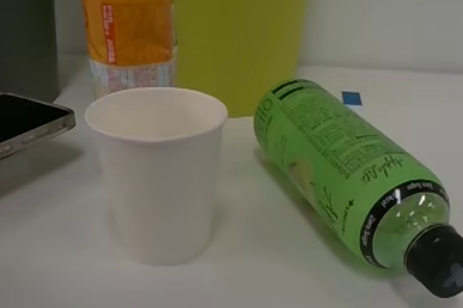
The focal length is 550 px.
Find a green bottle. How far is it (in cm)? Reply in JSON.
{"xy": [383, 206], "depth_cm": 28.3}
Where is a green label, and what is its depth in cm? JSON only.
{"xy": [337, 161], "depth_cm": 31.5}
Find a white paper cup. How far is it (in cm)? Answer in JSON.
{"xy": [161, 165], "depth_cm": 26.6}
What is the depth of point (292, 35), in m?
0.494
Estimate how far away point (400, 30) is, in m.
0.631
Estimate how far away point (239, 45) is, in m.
0.461
